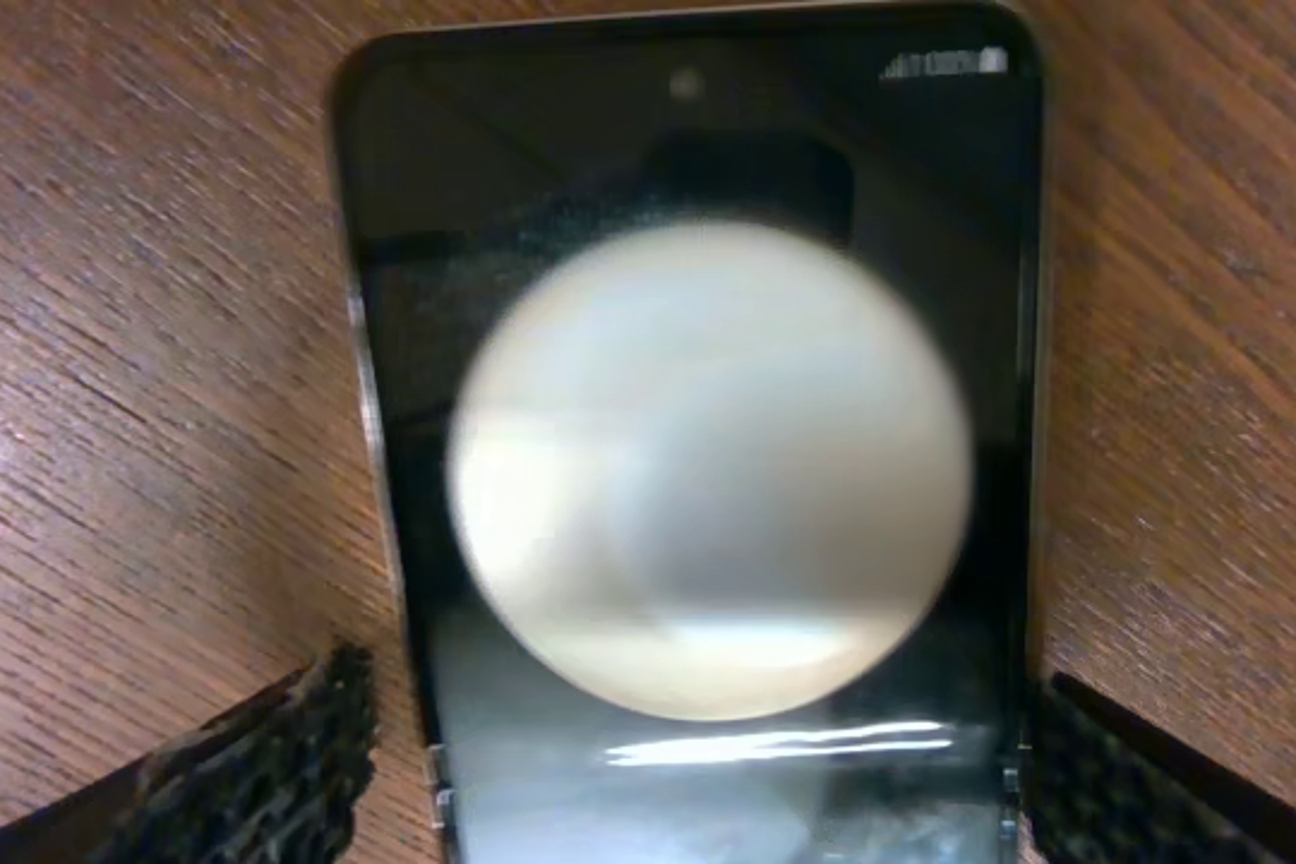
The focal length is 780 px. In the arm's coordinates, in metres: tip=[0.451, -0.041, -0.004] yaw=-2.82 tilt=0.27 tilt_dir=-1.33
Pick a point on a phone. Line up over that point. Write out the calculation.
Phone: pixel (812, 133)
Where the gripper would land: (701, 709)
Error right in the picture: about 0.012 m
Error up in the picture: about 0.067 m
Picture right, in the arm's axes = (cos(yaw), sin(yaw)) = (cos(-2.82), sin(-2.82)) = (-0.949, -0.316)
Picture up, in the arm's axes = (-sin(yaw), cos(yaw)) = (0.316, -0.949)
Move = error right * picture right + error up * picture up = 0.012 * (-0.949, -0.316) + 0.067 * (0.316, -0.949) = (0.010, -0.067) m
Goal = tip + move = (0.451, -0.041) + (0.010, -0.067) = (0.461, -0.108) m
Length of the move = sqrt(0.010^2 + (-0.067)^2) = 0.068 m
Lined up before moving (within 0.02 m)? 0.068 >= 0.02, so no
